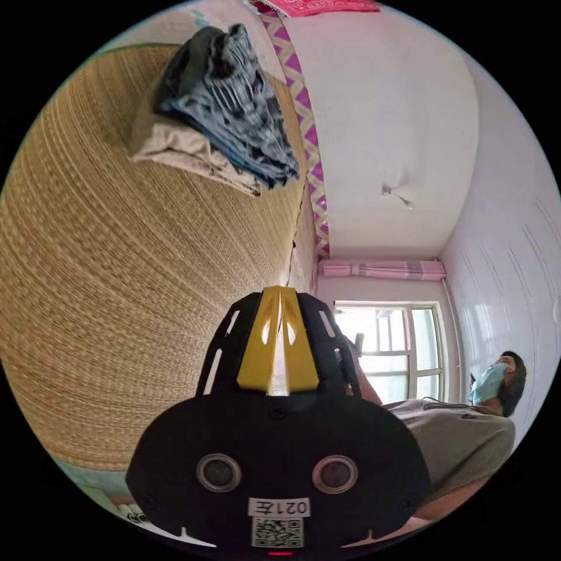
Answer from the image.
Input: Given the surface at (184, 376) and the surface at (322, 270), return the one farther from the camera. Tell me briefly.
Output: My answer is the surface at (322, 270).
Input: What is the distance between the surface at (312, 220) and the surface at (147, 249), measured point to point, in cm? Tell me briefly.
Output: Looks like 293.9 cm.
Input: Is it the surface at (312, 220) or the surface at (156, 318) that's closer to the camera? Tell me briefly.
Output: The surface at (156, 318) is closer.
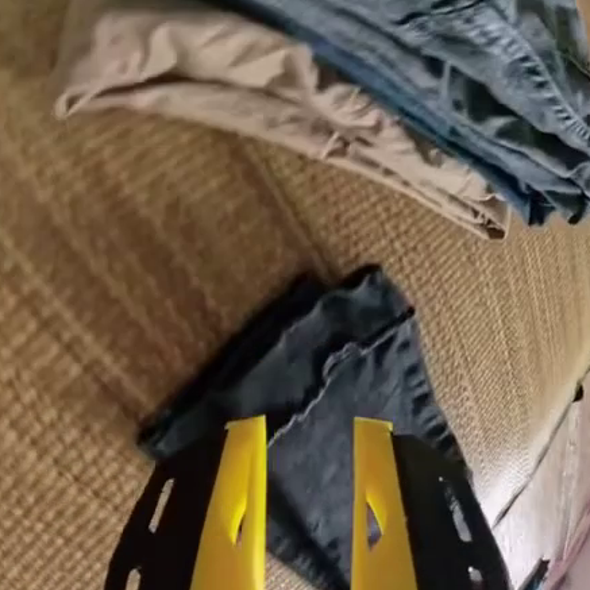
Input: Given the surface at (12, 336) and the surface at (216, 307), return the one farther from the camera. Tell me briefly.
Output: My answer is the surface at (216, 307).
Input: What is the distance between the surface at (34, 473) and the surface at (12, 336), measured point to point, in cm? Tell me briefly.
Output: Looks like 11.1 cm.
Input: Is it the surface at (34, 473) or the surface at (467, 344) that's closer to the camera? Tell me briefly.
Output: The surface at (34, 473) is closer.
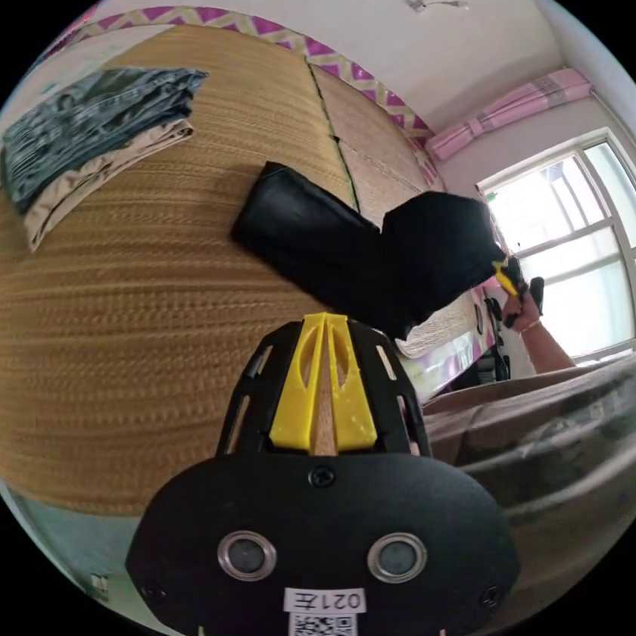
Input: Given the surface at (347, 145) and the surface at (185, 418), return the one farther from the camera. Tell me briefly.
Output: My answer is the surface at (347, 145).
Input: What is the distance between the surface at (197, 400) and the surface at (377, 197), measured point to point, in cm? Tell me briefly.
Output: Looks like 110.0 cm.
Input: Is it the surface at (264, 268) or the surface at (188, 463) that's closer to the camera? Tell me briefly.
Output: The surface at (188, 463) is closer.
